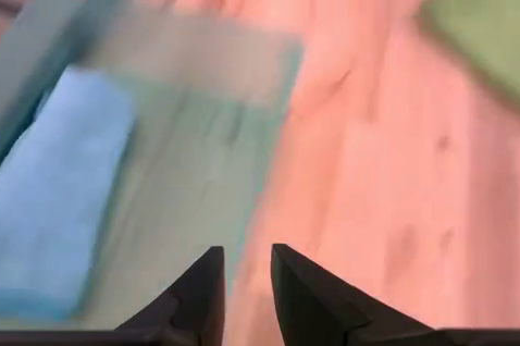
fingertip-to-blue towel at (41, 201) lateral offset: left by 0.106 m
